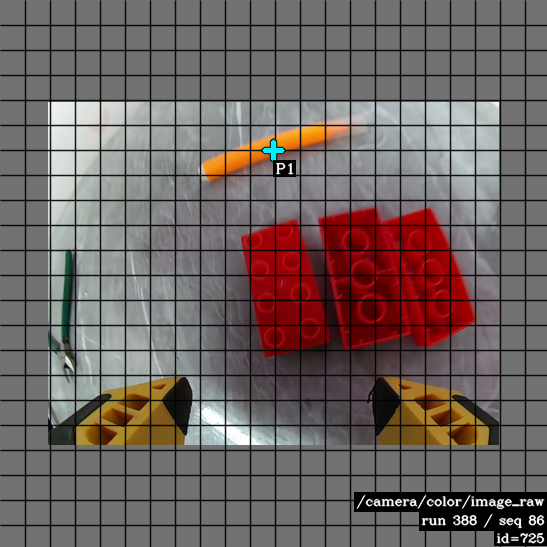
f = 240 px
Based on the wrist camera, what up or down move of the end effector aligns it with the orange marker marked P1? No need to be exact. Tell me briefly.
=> A correction of 0.09 m up.
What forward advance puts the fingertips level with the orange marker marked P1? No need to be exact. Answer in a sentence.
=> The orange marker marked P1 is 0.12 m ahead.
